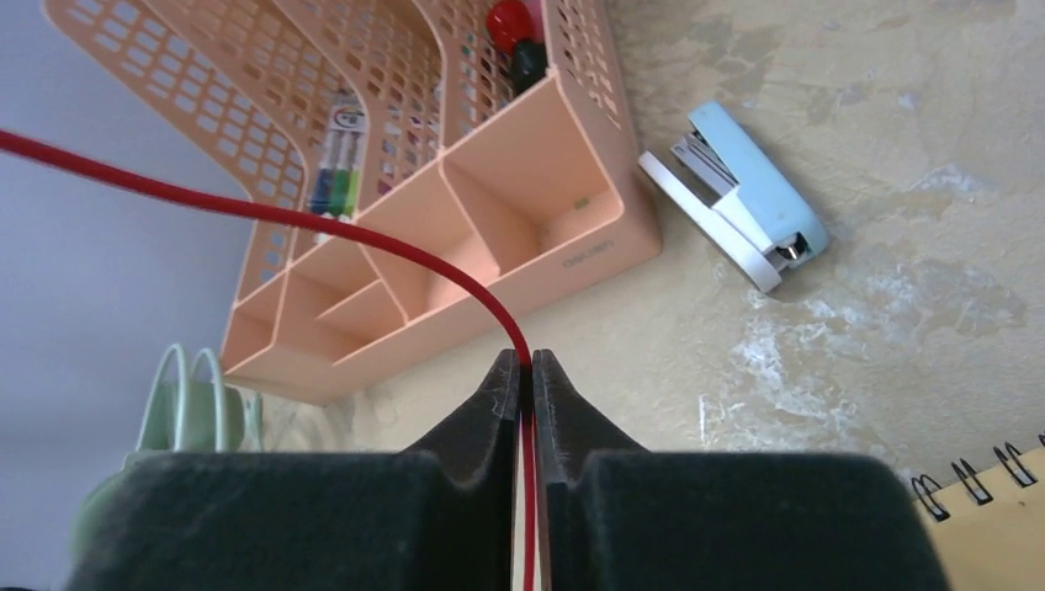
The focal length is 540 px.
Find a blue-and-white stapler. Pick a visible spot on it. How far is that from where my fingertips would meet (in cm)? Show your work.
Where the fingertips would meet: pixel (526, 359), depth ≈ 15.0 cm
Blue-and-white stapler: pixel (763, 227), depth ≈ 22.9 cm
Ahead = object depth − fingertip depth = 22.9 − 15.0 = 7.9 cm
Right of the fingertips ≈ 10.1 cm
Down from the fingertips ≈ -4.8 cm
Straight-line distance = √(ahead² + right² + down²) = √(7.9² + 10.1² + (-4.8)²) = 13.7 cm
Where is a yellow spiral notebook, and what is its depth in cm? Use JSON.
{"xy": [981, 514], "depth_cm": 16.3}
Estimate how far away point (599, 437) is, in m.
0.085
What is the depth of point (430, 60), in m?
0.494
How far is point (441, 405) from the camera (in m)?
0.360
